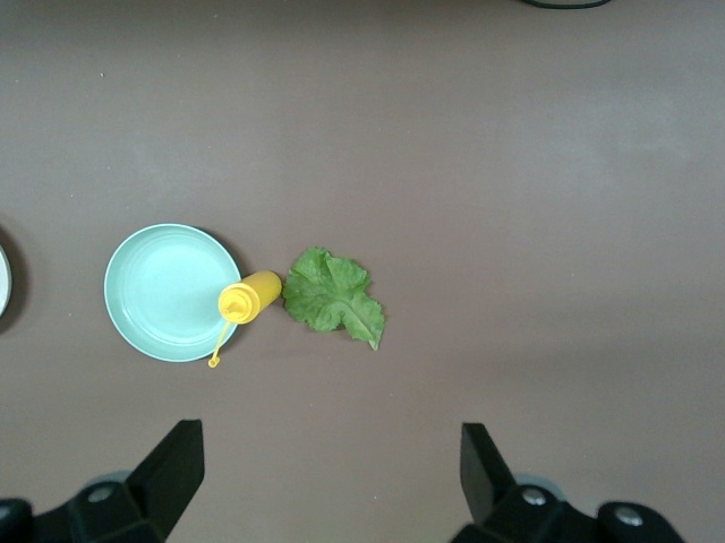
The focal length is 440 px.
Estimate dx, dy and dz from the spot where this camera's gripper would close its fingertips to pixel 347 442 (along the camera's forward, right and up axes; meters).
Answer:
(0.503, -0.017, -0.199)

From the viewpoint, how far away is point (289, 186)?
615mm

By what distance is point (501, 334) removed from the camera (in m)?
0.64

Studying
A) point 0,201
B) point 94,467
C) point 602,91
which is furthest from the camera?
point 94,467

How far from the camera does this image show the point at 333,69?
23.26 inches

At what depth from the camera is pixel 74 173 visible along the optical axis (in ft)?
2.04

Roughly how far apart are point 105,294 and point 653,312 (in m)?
0.78

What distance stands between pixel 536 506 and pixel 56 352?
0.76m

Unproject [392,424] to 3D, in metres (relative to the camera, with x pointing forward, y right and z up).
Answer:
(0.661, 0.041, -0.229)

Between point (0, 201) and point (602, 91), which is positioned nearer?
point (602, 91)

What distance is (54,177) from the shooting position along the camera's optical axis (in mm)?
622

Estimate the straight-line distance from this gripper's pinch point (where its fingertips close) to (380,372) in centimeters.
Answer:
49.5

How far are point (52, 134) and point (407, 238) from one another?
523mm

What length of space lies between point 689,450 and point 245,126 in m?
0.81

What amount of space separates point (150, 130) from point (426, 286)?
447 millimetres

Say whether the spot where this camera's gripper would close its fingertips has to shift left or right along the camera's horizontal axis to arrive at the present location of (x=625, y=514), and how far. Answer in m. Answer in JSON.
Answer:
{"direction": "right", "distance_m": 0.068}

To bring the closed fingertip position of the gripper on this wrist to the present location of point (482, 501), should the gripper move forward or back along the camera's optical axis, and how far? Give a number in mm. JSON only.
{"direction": "back", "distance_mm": 43}

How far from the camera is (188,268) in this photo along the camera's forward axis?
629 millimetres

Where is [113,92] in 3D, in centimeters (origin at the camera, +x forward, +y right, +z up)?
(60.4, -35.0, 25.3)

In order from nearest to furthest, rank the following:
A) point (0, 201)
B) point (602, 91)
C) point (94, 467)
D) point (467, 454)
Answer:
point (467, 454), point (602, 91), point (0, 201), point (94, 467)

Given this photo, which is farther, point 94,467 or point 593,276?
point 94,467

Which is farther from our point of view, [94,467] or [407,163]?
[94,467]

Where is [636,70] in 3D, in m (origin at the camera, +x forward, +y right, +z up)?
(0.582, 0.363, 0.273)

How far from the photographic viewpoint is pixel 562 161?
0.60m

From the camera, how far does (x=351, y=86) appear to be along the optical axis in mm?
593

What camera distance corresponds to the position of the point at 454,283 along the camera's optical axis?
2.061ft

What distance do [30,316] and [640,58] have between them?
943 mm
